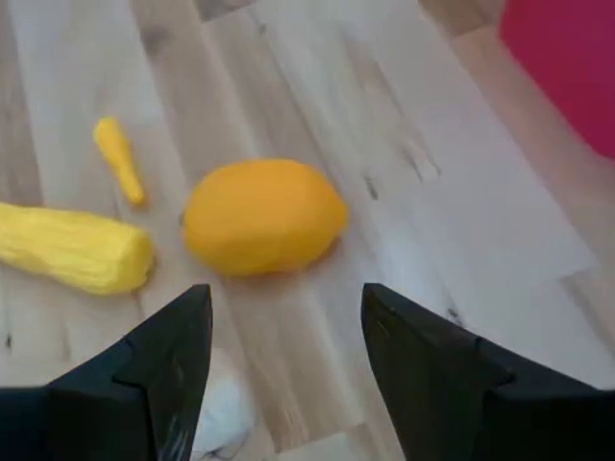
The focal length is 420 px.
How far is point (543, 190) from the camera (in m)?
0.210
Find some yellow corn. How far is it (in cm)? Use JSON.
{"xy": [53, 247], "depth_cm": 20.1}
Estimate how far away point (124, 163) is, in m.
0.239
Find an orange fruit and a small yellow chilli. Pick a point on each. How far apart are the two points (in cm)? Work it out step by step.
Orange fruit: at (263, 214), depth ~ 17.6 cm
Small yellow chilli: at (118, 161), depth ~ 23.9 cm
Gap across the image ~ 8.8 cm
Depth gap = 23.9 - 17.6 = 6.3 cm
Distance = sqrt(gap across the image**2 + depth gap**2) = sqrt(8.8**2 + 6.3**2) = 10.8 cm
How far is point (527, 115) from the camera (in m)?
0.225
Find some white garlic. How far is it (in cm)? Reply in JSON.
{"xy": [223, 412], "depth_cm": 16.5}
